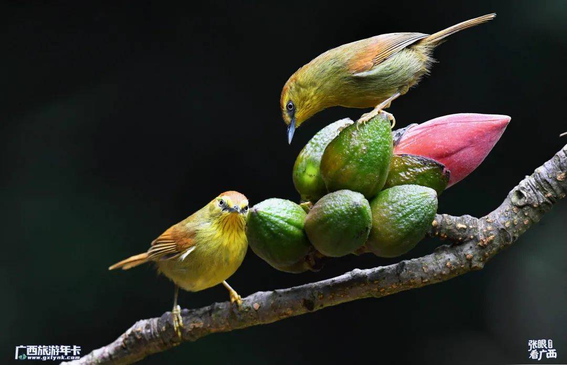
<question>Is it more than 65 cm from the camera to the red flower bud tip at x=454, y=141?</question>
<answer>no</answer>
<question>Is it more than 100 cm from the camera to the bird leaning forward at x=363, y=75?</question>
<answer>no</answer>
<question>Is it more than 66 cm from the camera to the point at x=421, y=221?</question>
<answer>no</answer>
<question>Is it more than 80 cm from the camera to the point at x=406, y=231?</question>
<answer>no</answer>
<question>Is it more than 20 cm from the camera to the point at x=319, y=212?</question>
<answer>yes</answer>
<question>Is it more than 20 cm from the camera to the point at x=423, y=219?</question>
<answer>yes</answer>
